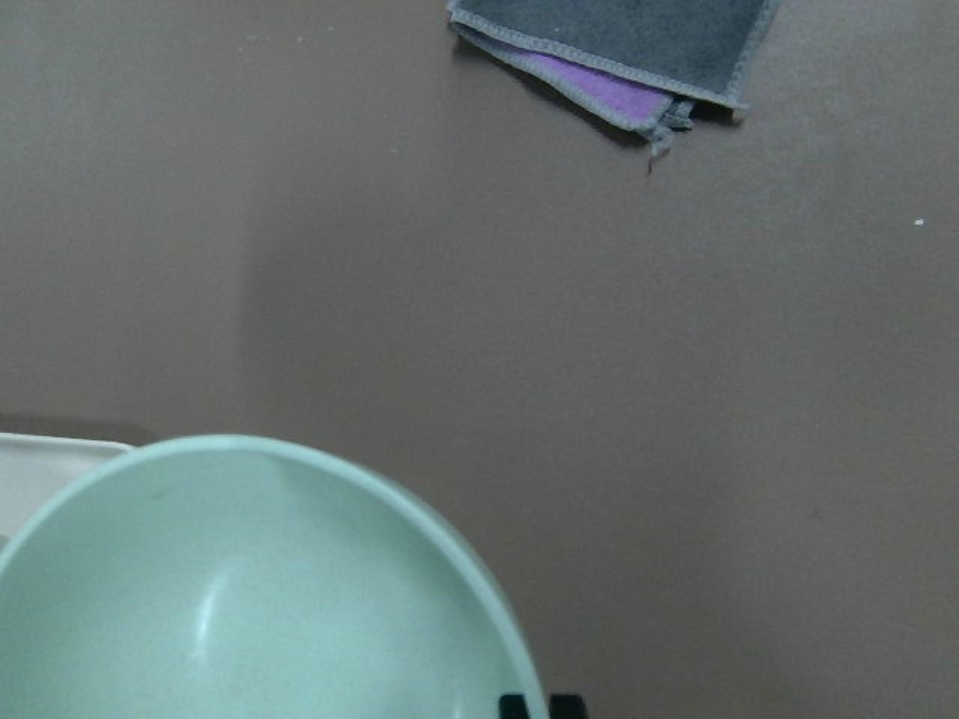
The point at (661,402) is 0 mm above the work surface.
